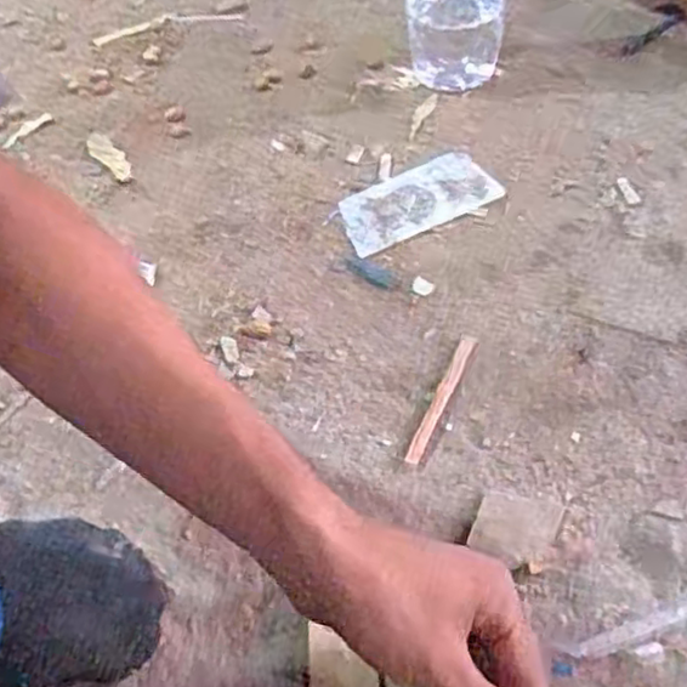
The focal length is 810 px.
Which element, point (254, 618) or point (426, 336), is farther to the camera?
point (426, 336)

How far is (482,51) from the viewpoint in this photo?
782 mm

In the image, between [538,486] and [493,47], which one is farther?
[493,47]

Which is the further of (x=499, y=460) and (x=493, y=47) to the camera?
(x=493, y=47)

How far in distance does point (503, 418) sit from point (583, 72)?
1.429 feet

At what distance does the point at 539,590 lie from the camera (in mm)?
446

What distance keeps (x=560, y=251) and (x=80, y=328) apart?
0.395 metres

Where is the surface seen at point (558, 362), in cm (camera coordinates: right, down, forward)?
(14.9, 1.3, 55.9)

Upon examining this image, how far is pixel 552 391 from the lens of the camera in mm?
546

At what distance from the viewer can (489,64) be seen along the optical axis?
2.585ft

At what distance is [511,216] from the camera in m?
0.649

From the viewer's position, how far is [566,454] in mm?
511

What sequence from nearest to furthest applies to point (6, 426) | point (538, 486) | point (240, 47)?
point (538, 486)
point (6, 426)
point (240, 47)

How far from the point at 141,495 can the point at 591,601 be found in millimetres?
273

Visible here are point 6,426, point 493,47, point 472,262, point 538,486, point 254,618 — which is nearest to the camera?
point 254,618

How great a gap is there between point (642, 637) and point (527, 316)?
9.22 inches

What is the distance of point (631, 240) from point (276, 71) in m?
0.407

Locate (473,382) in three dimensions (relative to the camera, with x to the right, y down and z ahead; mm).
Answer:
(89, 27, 548)

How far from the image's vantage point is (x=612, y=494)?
490mm

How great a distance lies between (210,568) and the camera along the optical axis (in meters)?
0.470

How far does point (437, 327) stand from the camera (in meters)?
0.579

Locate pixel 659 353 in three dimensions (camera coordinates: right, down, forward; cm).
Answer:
(21.9, 0.7, 56.1)

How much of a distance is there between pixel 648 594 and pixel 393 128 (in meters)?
0.461
